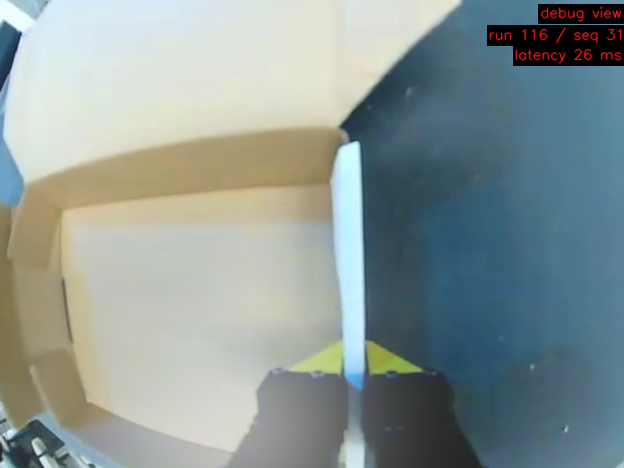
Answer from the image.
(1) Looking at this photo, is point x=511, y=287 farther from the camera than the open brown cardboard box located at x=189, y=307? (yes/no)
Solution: no
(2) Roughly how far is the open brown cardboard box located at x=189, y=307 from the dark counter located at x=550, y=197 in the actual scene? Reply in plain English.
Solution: They're about 18 cm apart.
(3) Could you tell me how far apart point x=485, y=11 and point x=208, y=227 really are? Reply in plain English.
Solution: About 20 cm.
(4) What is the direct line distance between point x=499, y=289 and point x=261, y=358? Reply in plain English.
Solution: Close to 11 cm.
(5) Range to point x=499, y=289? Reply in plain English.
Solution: About 10 cm.
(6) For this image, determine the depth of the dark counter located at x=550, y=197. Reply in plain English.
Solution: Somewhere near 10 cm.
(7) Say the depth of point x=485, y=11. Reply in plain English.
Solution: Maybe 11 cm.
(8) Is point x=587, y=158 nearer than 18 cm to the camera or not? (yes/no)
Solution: yes
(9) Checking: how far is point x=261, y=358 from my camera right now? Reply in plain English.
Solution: Maybe 12 cm.
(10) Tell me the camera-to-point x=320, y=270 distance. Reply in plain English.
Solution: I'd estimate 11 cm.
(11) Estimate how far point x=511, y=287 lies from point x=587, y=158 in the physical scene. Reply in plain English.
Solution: Close to 9 cm.
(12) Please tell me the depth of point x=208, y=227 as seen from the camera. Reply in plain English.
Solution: Around 12 cm.
